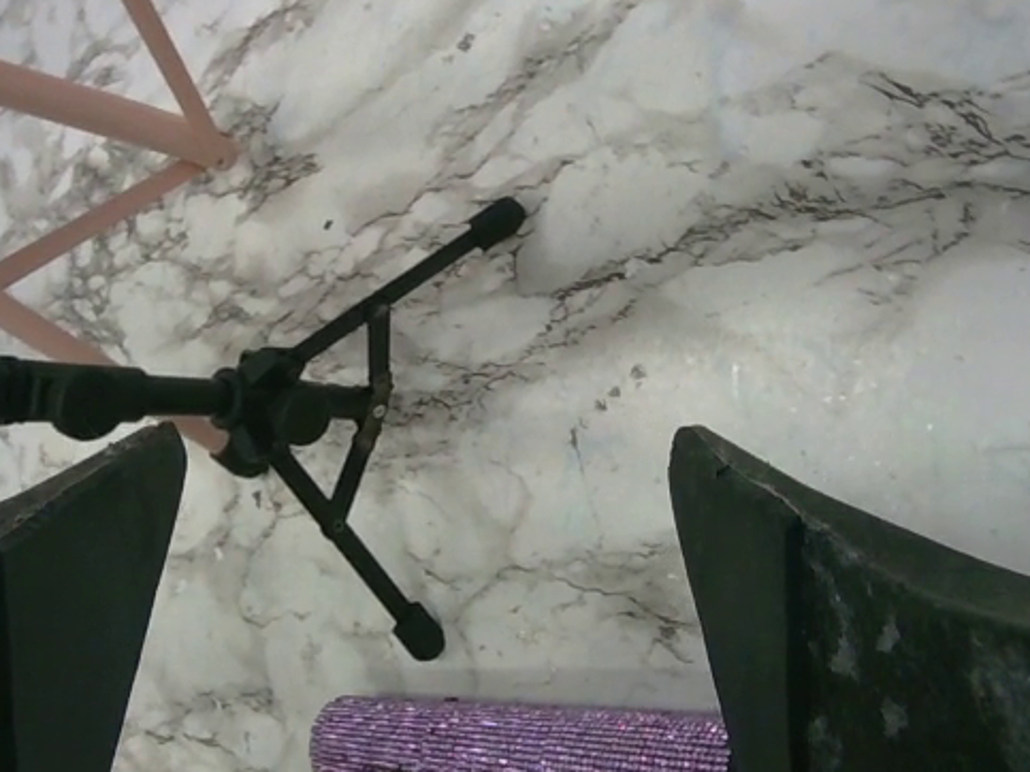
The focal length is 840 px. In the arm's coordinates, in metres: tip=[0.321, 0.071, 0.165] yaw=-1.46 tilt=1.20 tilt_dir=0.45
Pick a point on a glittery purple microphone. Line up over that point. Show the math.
Glittery purple microphone: at (525, 768)
Going straight down, the gripper lands at: (760, 466)
Error right in the picture ≈ -0.070 m
Error up in the picture ≈ -0.092 m
Picture right, in the arm's axes = (cos(yaw), sin(yaw)) = (cos(-1.46), sin(-1.46)) = (0.111, -0.994)
Picture up, in the arm's axes = (-sin(yaw), cos(yaw)) = (0.994, 0.111)
Move = error right · picture right + error up · picture up = -0.070 · (0.111, -0.994) + (-0.092) · (0.994, 0.111) = (-0.099, 0.059) m
Target = tip + move = (0.321, 0.071) + (-0.099, 0.059) = (0.222, 0.130) m
Distance to move = √((-0.099)² + 0.059²) = 0.115 m
Already lined up (within 0.02 m)? 0.115 ≥ 0.02, so no
